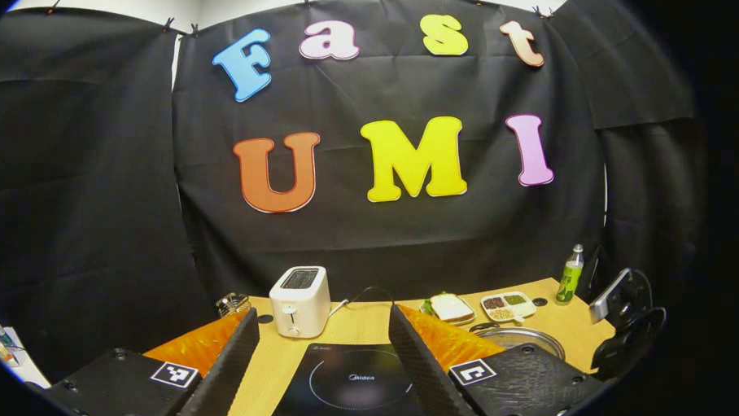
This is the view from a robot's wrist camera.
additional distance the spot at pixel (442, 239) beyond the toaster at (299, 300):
31.0 cm
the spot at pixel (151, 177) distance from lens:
66.4 cm
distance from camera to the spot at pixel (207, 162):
81.4 cm
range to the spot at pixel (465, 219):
86.5 cm
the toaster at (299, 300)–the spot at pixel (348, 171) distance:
49.0 cm
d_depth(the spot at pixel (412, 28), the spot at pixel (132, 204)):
19.9 cm
